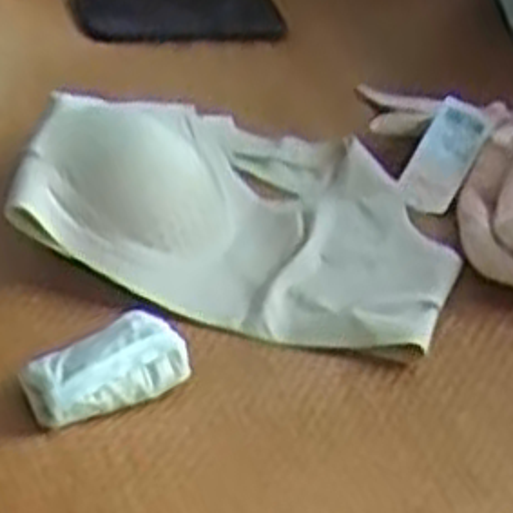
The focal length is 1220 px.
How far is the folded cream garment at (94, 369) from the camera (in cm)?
71.0
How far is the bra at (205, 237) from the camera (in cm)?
81.4
